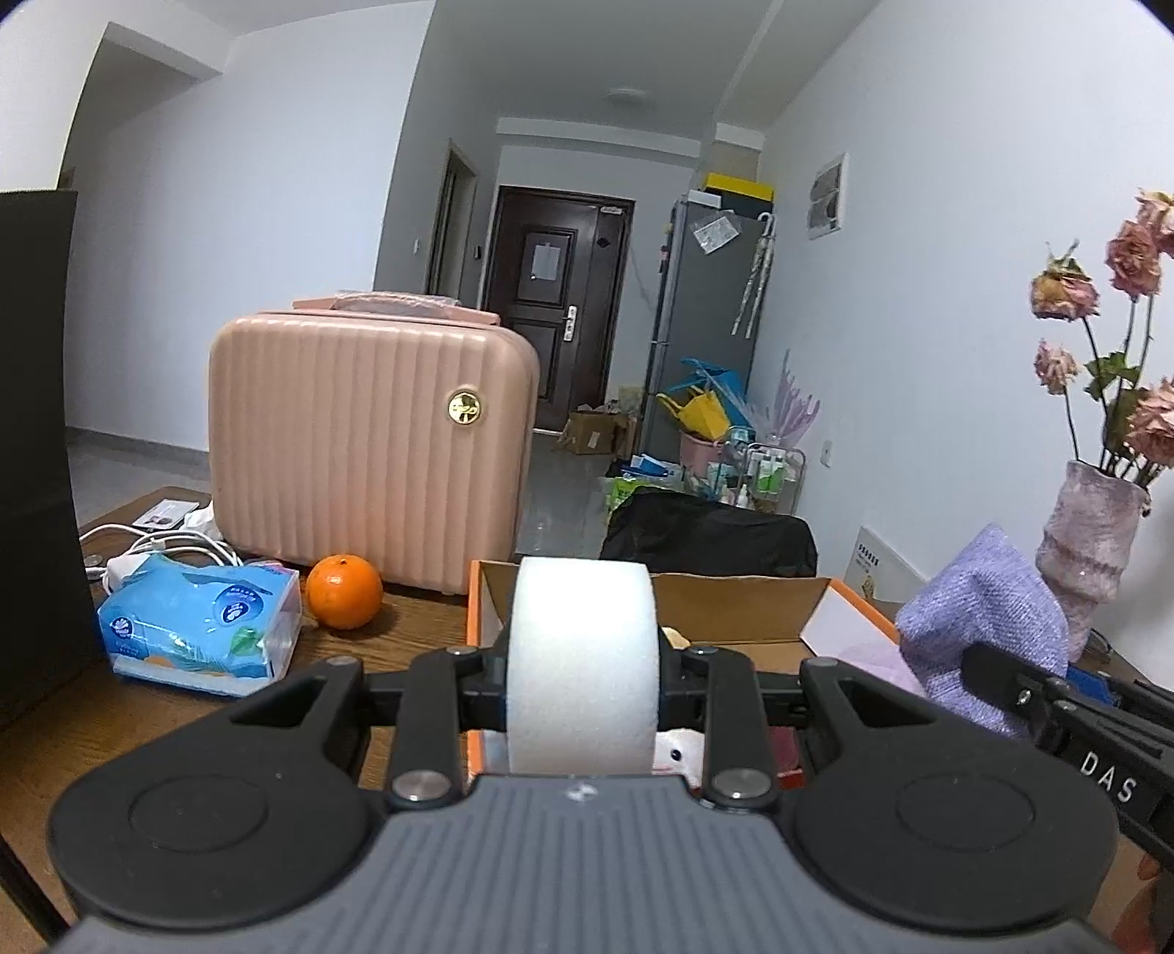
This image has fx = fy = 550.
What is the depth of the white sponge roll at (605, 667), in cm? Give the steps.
Real span ≈ 2.9 cm
Opposite edges: (507, 665), (659, 669)
Apparent span = √((659 − 507)² + (669 − 665)²) = 152 px
Depth = focal length × real span / apparent span = 550 × 2.9 / 152 = 10.5 cm
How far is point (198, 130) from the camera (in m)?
2.090
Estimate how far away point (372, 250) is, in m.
2.357
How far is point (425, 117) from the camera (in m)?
2.405
